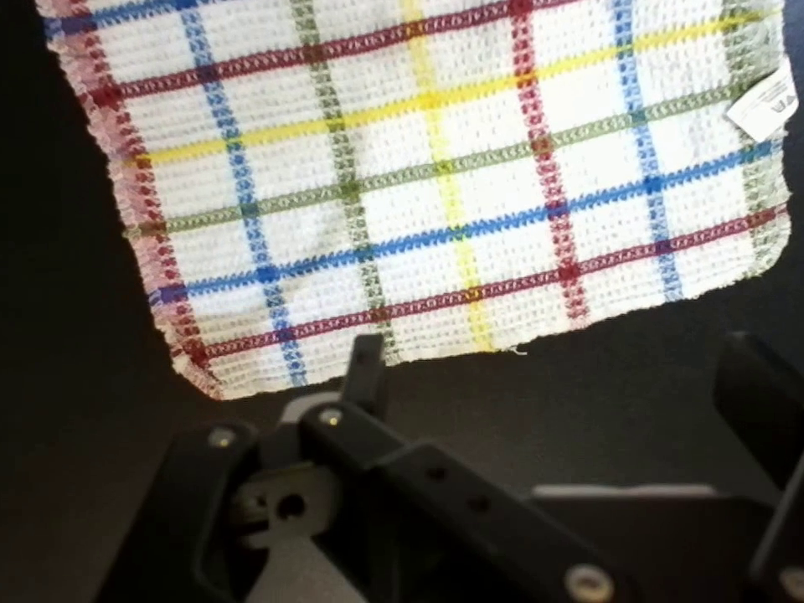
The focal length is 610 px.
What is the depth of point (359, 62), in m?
0.247
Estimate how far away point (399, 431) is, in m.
0.293
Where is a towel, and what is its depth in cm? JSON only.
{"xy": [437, 183], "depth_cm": 26.2}
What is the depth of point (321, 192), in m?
0.260
